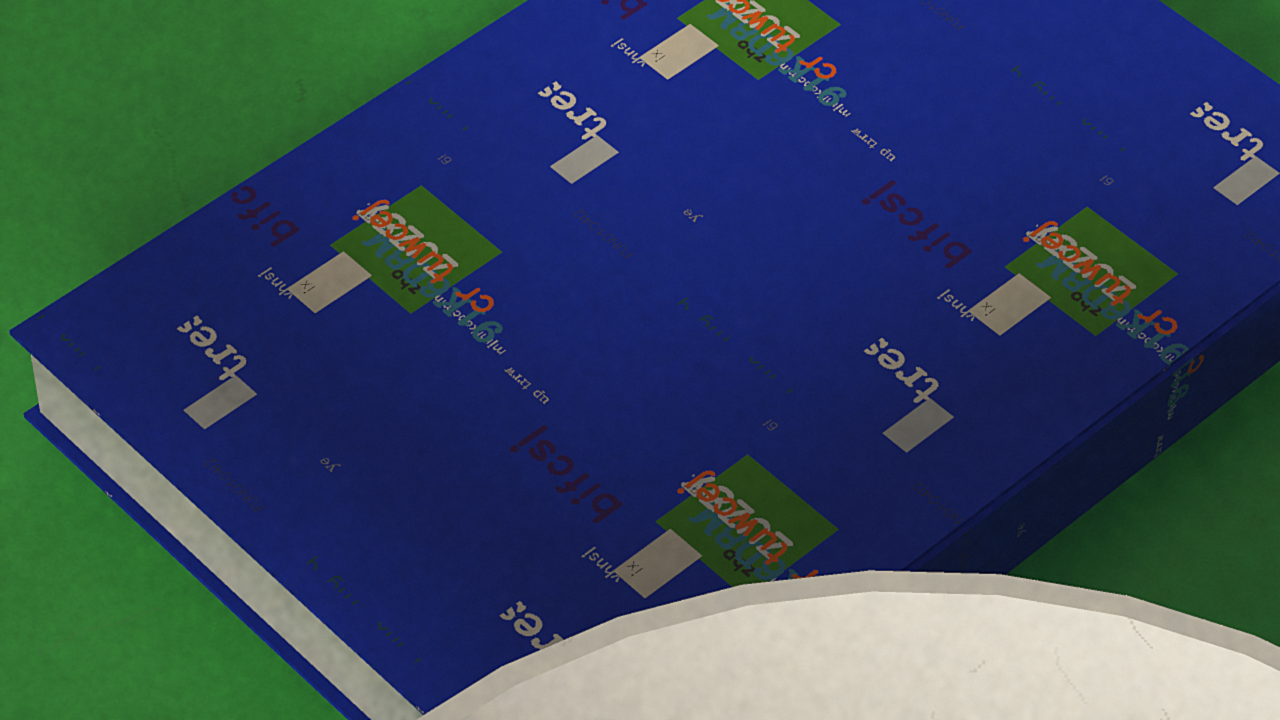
farther item, the surface at (x=964, y=579) vs the surface at (x=301, y=506) - the surface at (x=301, y=506)
depth gap the surface at (x=601, y=324) vs the surface at (x=863, y=688) - 11.2 cm
sensor-to-surface at (x=1081, y=350) distance - 57.3 cm
